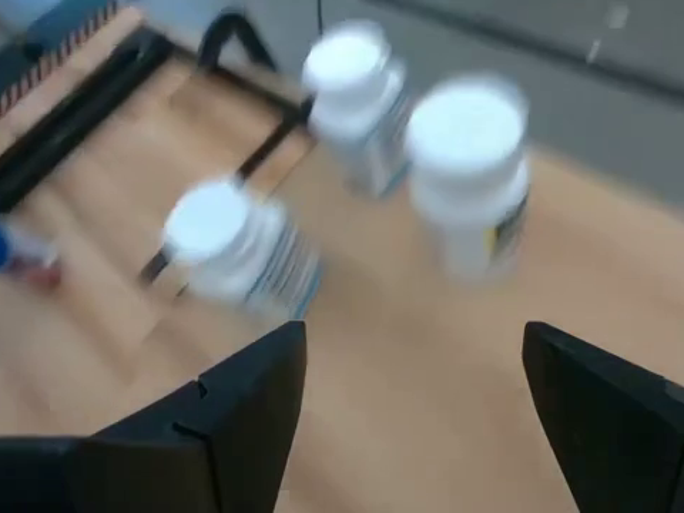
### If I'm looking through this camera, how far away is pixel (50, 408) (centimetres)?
The estimated depth of pixel (50, 408) from the camera is 46.9 centimetres.

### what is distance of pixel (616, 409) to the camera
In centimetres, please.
In this image, the depth of pixel (616, 409) is roughly 6.8 centimetres.

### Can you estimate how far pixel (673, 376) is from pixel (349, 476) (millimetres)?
A straight line from pixel (349, 476) to pixel (673, 376) would be 153 millimetres long.

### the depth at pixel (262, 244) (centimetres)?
Pixel (262, 244) has a depth from the camera of 20.3 centimetres.

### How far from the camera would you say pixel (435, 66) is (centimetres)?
In this image, the depth of pixel (435, 66) is roughly 171.0 centimetres.

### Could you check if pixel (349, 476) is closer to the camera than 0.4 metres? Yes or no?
Yes

